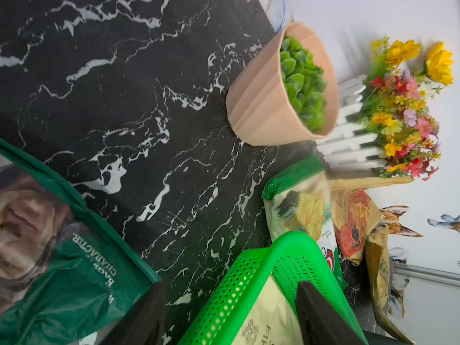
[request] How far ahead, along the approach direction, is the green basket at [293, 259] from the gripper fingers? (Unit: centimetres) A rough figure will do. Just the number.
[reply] 15
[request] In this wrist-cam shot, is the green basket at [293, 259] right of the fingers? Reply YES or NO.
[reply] YES
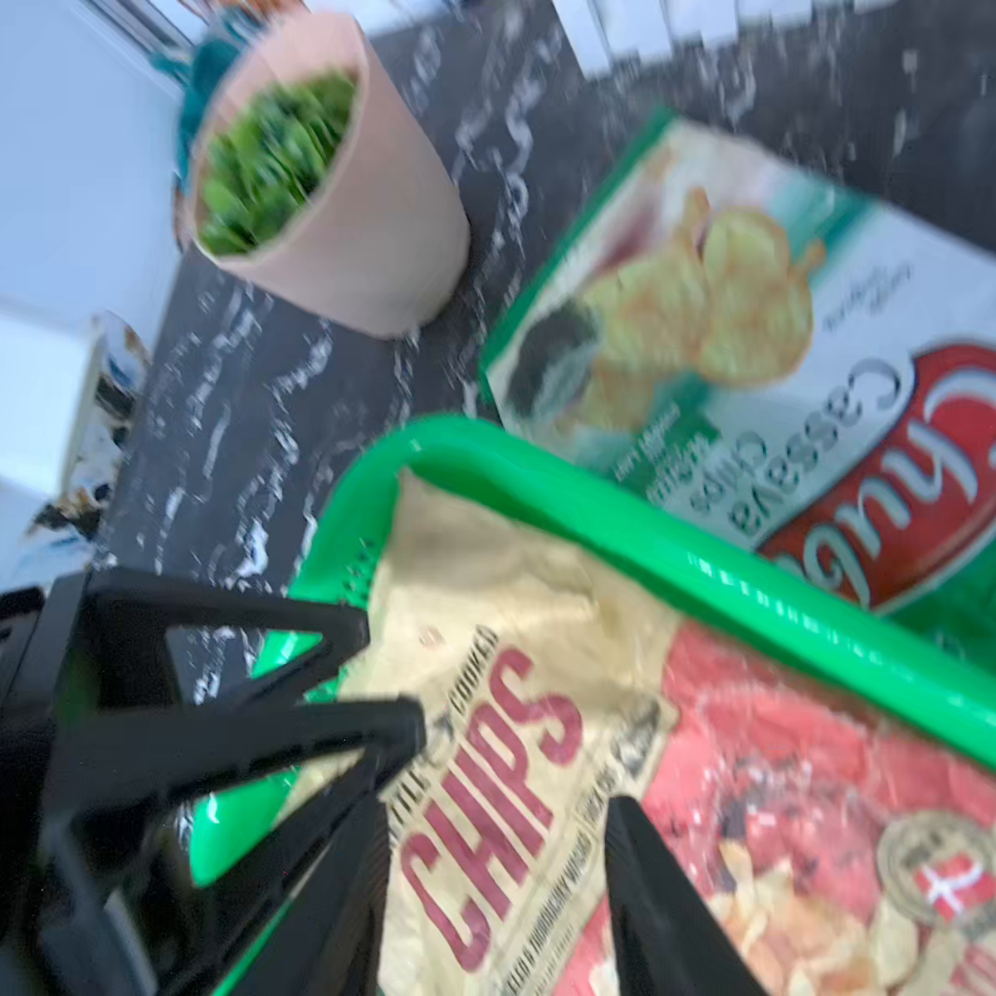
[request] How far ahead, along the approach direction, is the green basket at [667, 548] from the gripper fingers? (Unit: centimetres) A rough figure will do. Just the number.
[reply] 10
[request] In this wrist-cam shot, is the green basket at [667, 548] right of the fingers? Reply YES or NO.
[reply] YES
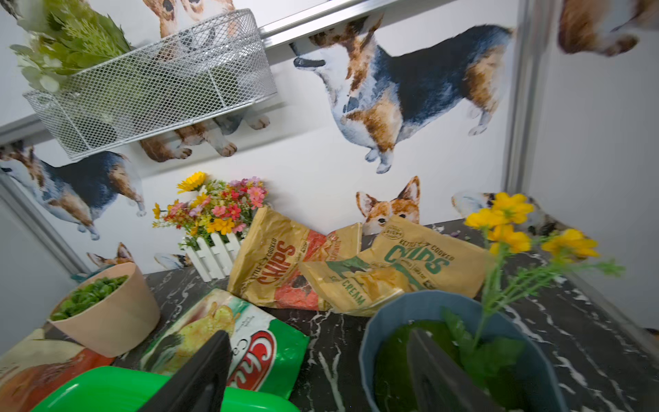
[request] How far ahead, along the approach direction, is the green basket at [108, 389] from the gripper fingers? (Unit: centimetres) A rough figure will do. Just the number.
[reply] 10
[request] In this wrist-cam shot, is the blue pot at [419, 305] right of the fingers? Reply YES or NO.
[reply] YES
